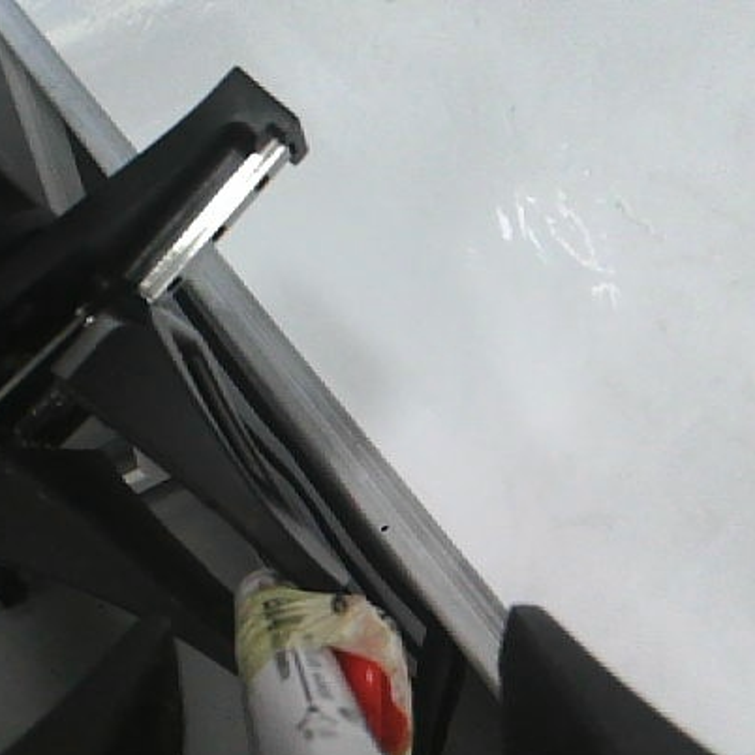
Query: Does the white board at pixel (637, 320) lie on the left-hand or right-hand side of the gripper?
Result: The white board? right.
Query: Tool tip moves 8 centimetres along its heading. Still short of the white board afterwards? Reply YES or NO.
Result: YES
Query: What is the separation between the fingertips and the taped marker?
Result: Distance is 1.6 centimetres.
